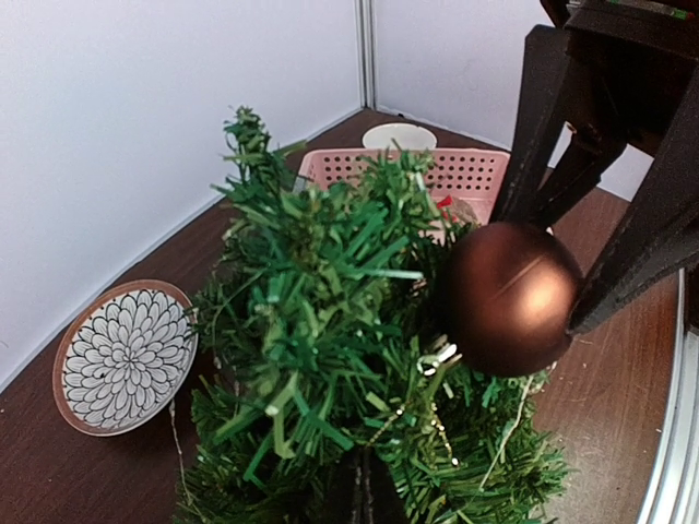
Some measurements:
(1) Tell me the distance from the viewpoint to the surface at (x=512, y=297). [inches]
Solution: 3.5 inches
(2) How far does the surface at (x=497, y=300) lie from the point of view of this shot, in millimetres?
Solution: 91 millimetres
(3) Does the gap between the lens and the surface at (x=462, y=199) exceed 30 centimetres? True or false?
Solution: True
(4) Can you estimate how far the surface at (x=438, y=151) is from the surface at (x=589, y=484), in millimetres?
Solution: 449 millimetres
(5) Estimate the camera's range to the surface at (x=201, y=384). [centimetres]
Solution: 35.7 centimetres
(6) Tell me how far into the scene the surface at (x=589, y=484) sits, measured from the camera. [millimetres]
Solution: 261 millimetres
